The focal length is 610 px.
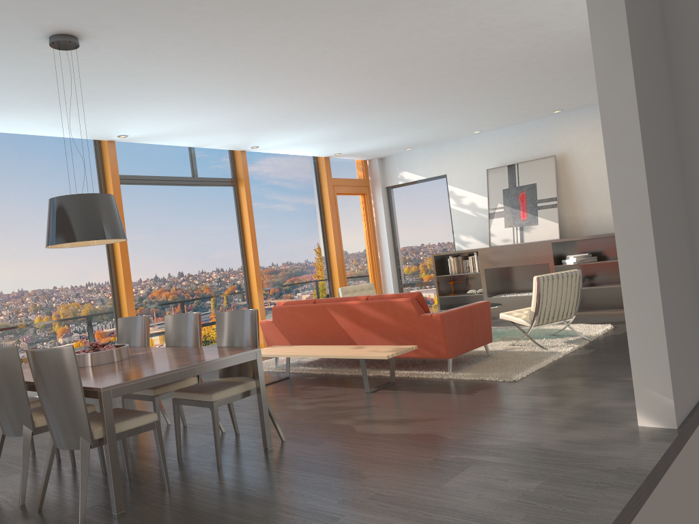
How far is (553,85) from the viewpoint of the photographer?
306 inches

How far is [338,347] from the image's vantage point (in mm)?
6269

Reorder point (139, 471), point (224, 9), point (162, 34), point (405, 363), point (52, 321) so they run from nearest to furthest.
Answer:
point (139, 471)
point (224, 9)
point (162, 34)
point (405, 363)
point (52, 321)

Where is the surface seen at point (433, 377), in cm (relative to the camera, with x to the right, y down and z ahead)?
(82, 118, 593)

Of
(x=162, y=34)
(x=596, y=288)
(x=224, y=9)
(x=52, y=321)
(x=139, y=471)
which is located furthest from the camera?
(x=596, y=288)

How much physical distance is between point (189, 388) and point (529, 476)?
236 cm

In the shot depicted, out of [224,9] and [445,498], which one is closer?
[445,498]

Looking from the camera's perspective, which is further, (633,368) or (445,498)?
(633,368)

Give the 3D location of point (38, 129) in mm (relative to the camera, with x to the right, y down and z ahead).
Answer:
(-3544, -1453, 6899)

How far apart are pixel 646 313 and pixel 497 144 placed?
7086 millimetres

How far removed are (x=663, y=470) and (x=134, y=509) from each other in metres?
2.90

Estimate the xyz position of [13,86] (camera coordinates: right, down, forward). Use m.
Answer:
(-3.00, -1.52, 5.41)

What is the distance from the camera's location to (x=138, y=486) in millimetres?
3777

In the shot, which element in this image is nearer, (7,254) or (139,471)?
(139,471)

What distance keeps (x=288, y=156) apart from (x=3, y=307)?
5.23 meters

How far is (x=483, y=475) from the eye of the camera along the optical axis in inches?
129

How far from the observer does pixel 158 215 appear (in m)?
8.50

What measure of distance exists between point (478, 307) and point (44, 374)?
13.8ft

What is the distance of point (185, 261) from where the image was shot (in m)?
8.78

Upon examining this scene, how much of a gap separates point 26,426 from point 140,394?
87cm

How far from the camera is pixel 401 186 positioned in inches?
464

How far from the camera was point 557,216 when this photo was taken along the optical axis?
9491 millimetres

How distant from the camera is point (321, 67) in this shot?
5918 millimetres
